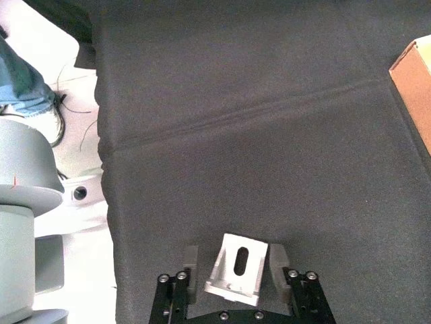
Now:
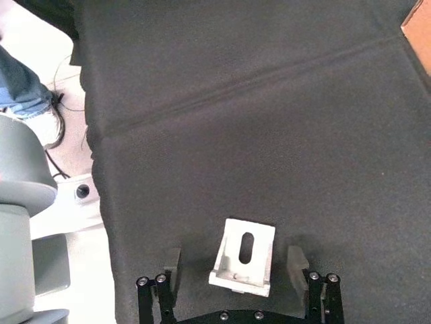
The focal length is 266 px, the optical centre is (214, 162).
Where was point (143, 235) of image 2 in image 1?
[147, 243]
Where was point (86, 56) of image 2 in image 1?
[102, 72]
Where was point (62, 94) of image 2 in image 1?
[65, 95]
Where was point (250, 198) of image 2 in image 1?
[247, 215]
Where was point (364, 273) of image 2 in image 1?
[345, 290]
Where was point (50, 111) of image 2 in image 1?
[52, 111]
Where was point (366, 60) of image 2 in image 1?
[357, 97]
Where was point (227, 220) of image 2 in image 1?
[225, 235]
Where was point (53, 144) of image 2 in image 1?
[52, 143]
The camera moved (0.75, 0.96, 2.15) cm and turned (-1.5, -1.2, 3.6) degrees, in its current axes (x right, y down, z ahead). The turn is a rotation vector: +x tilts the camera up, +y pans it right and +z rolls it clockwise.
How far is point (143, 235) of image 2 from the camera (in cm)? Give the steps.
Match in image 1: (147, 243)
Lens distortion: small
Without the rotation = (147, 243) rotated by (1.5, 1.2, -3.6) degrees = (158, 239)
Disparity in x = 158 - 143 = 15 px
Pixels from centre = 158 - 214 = -56 px
Depth = (focal length · move right - pixels from centre · move ahead) / disparity = (266 · 0.75 - (-56) · 2.15) / 15 = (199.5 - (-120.4)) / 15 = 319.9 / 15 = 21.3 cm
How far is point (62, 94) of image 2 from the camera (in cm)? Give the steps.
Match in image 1: (65, 95)
Lens distortion: small
Without the rotation = (65, 95) rotated by (1.5, 1.2, -3.6) degrees = (67, 98)
Disparity in x = 67 - 62 = 5 px, too small to triangulate
Depth ≈ 111.5 cm
